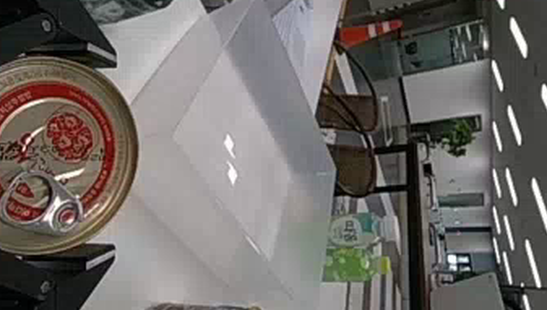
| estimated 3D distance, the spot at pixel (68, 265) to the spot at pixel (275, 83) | 0.39 meters |
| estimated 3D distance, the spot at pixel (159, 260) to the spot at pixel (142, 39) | 0.20 meters |
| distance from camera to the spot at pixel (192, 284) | 0.34 meters |
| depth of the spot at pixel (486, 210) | 7.03 meters |
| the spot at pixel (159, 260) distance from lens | 0.31 meters |
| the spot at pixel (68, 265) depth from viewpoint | 0.13 meters |
